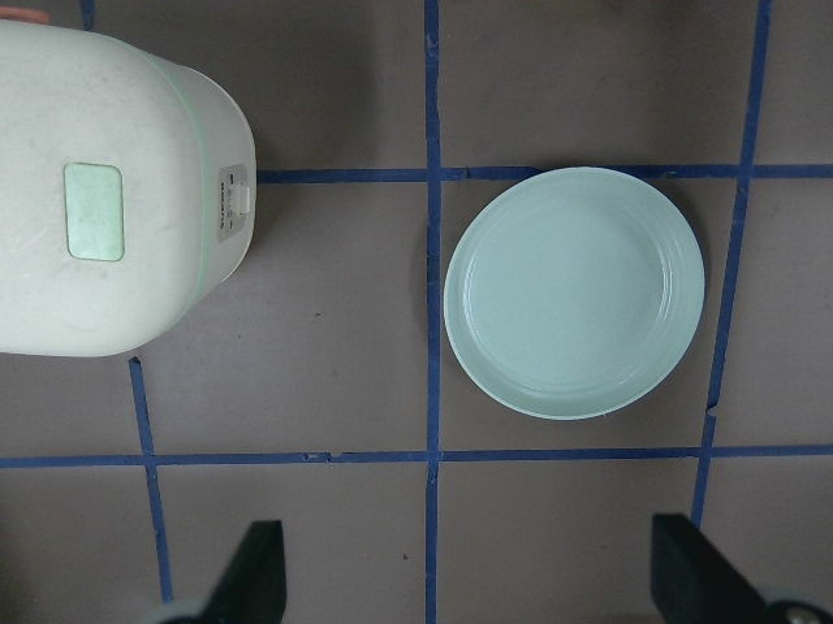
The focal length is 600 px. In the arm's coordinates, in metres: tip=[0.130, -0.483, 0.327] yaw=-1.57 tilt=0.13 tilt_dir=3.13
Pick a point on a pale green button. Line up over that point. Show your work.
Pale green button: pixel (91, 185)
Spot straight below the gripper: (435, 294)
Gap right in the picture ≈ -0.162 m
Gap up in the picture ≈ 0.090 m
Picture right, in the arm's axes = (cos(yaw), sin(yaw)) = (cos(-1.57), sin(-1.57)) = (0.001, -1.000)
Picture up, in the arm's axes = (-sin(yaw), cos(yaw)) = (1.000, 0.001)
Move = gap right × picture right + gap up × picture up = -0.162 × (0.001, -1.000) + 0.090 × (1.000, 0.001) = (0.090, 0.162) m
Goal = tip + move = (0.130, -0.483) + (0.090, 0.162) = (0.220, -0.321) m
Distance to move = √(0.090² + 0.162²) = 0.185 m
Already lined up (within 0.02 m)? 0.185 ≥ 0.02, so no
